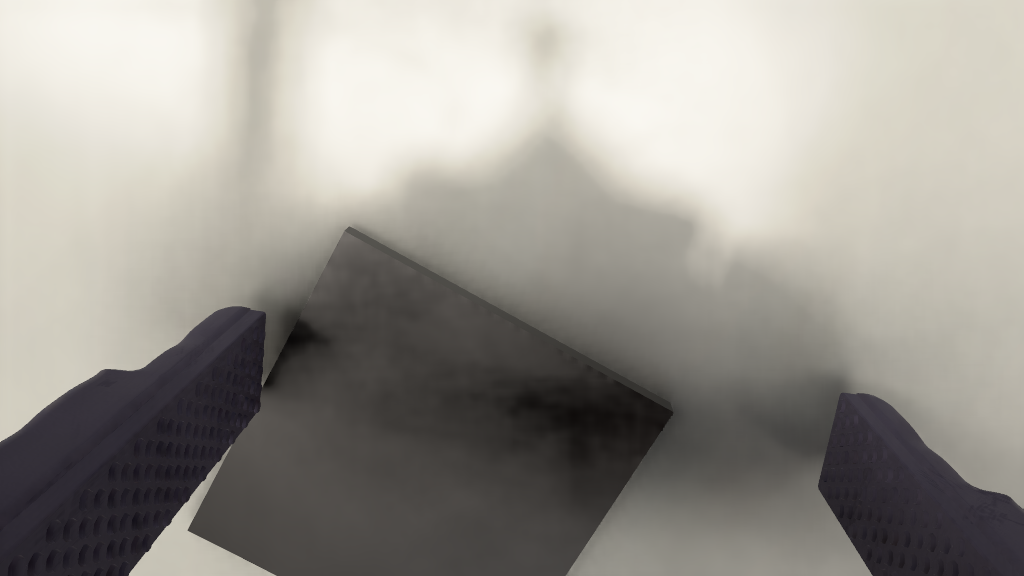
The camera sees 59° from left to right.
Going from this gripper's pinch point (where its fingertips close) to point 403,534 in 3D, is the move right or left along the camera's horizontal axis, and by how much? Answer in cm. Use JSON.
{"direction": "left", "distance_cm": 3.5}

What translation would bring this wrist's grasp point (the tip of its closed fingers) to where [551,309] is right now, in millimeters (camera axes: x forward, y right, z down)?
(11, 2, -20)

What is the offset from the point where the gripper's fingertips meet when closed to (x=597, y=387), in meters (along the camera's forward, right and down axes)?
(0.009, 0.013, -0.002)

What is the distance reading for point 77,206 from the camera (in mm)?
215

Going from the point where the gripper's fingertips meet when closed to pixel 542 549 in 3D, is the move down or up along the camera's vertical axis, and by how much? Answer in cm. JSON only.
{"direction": "down", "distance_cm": 4.0}

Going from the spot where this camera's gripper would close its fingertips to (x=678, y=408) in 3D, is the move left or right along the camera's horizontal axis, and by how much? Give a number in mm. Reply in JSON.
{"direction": "right", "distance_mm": 33}

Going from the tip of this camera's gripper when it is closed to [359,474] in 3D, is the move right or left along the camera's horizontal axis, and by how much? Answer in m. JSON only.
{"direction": "left", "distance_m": 0.045}

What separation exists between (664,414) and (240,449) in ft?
0.338

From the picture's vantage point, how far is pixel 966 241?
8.28 inches

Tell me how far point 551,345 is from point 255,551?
0.303 ft

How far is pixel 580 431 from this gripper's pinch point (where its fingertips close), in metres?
0.018

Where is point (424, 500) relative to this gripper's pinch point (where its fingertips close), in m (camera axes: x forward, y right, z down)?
(0.018, -0.029, 0.027)

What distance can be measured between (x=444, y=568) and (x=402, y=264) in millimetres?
79

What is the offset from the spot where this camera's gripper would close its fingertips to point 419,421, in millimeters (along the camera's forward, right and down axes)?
(13, -30, 7)

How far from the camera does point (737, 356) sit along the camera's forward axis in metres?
0.219

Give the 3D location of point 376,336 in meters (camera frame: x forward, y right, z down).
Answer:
(0.215, -0.032, 0.011)

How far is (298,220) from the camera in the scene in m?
0.214

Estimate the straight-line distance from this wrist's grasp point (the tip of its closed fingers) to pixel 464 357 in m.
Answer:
0.023

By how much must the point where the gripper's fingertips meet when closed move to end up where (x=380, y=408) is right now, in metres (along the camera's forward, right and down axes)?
(0.013, -0.039, 0.003)

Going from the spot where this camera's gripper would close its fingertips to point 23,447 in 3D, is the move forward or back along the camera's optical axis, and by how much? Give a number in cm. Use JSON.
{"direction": "back", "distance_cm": 7.8}
